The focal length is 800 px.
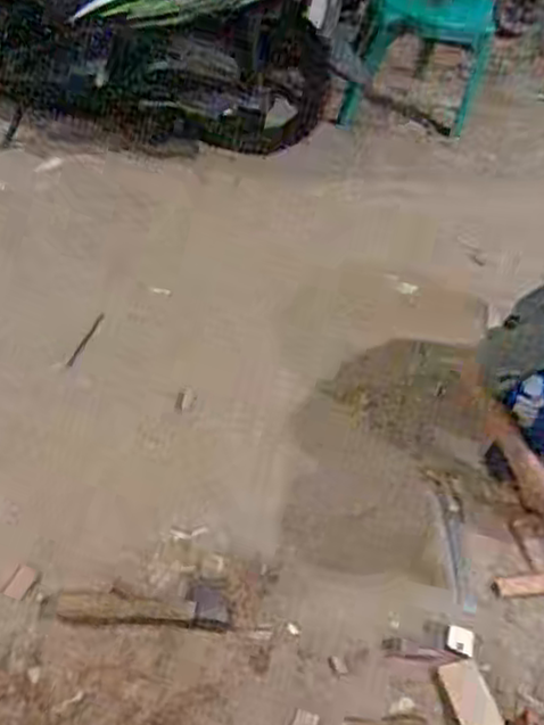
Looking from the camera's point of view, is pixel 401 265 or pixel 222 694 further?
pixel 401 265

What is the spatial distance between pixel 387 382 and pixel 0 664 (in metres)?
1.046

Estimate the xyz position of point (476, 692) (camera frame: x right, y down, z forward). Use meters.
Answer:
(0.376, 0.622, 1.586)

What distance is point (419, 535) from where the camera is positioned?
1.765 meters

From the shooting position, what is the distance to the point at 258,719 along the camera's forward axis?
1.486 m

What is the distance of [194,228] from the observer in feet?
7.241

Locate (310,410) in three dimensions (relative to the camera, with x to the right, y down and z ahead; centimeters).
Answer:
(8.3, 11.2, 190.8)

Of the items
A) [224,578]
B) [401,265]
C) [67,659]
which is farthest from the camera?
[401,265]

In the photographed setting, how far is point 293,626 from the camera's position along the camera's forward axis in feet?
5.247

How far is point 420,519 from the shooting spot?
5.861ft

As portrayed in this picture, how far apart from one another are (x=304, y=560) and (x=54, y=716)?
23.37 inches

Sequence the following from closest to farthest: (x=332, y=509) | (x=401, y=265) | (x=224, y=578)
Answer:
(x=224, y=578)
(x=332, y=509)
(x=401, y=265)

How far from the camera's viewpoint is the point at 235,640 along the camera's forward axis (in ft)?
5.155

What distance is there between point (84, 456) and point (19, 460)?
0.149 m

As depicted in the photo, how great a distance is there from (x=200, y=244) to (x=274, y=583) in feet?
3.173

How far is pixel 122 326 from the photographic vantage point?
2.043 meters

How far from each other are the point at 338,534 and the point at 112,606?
0.512 metres

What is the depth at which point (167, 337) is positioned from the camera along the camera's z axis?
7.004 feet

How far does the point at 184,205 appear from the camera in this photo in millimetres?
2164

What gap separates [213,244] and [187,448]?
0.616 meters

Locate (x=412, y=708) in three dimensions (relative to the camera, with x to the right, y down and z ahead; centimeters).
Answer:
(25.4, 64.4, 154.8)

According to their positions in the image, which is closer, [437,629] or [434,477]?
[437,629]
